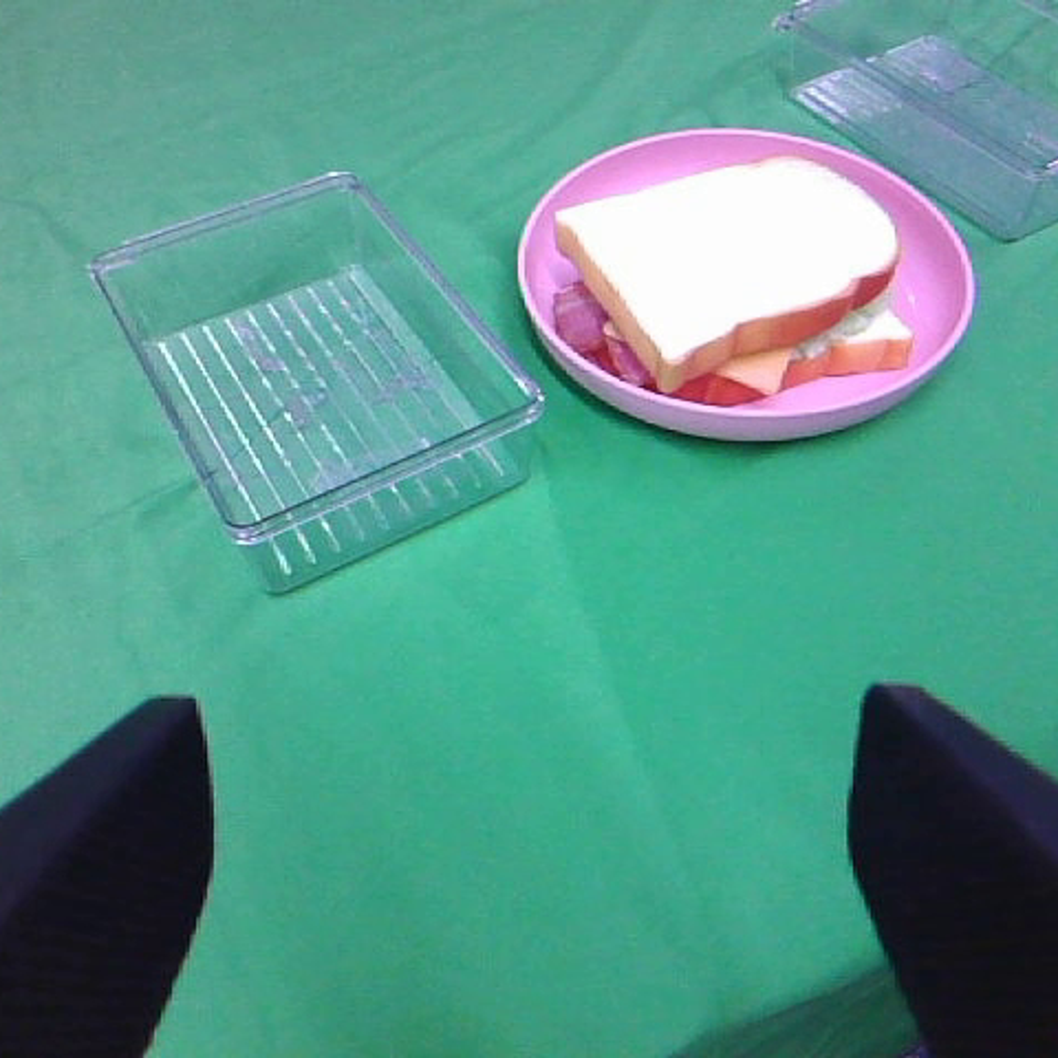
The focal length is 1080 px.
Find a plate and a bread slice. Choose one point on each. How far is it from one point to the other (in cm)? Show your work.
Plate: at (935, 287), depth ≈ 51.8 cm
Bread slice: at (715, 265), depth ≈ 49.3 cm
Difference in the image plane ≈ 10.9 cm
Depth difference = 51.8 - 49.3 = 2.5 cm
Total distance = √(difference in the image plane² + depth difference²) = √(10.9² + 2.5²) = 11.2 cm
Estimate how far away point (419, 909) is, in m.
0.352
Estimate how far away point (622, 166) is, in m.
0.572
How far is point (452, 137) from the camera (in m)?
0.642
